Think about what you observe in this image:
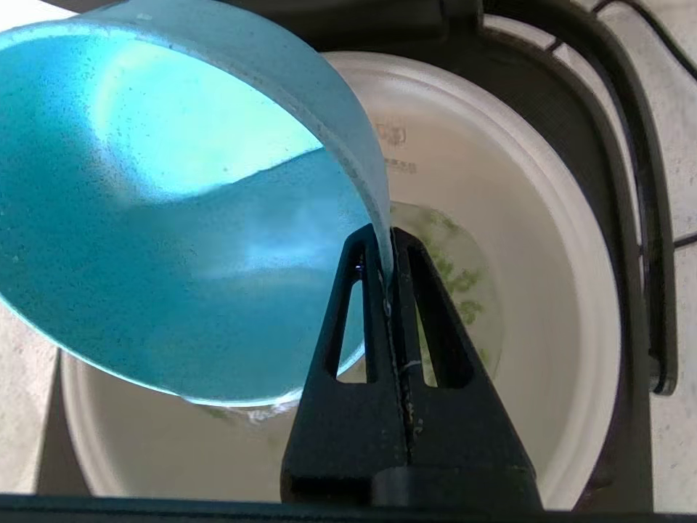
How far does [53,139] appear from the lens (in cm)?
12.3

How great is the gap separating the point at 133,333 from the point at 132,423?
91 millimetres

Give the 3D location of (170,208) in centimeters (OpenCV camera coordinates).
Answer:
(-5.8, -1.7, 15.2)

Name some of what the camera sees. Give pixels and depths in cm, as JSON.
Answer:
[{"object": "blue bowl", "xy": [126, 219], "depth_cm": 14.6}]

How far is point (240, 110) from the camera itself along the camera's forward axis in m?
0.137

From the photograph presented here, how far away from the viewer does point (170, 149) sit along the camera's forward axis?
0.143m

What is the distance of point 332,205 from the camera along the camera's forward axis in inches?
5.91

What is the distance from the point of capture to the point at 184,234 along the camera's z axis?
15.4 cm

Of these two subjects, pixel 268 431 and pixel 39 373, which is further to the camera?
pixel 39 373

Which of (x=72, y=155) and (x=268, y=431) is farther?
(x=268, y=431)

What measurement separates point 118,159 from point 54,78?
0.101 ft

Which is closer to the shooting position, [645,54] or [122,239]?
[122,239]

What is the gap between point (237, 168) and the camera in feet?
0.494

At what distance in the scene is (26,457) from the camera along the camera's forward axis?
1.322 ft

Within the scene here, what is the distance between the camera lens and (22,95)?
0.356 ft

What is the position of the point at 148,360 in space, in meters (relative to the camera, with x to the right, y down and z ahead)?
(-0.060, 0.030, 0.139)

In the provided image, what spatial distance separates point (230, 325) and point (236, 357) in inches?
0.44

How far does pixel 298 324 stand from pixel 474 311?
0.119 metres
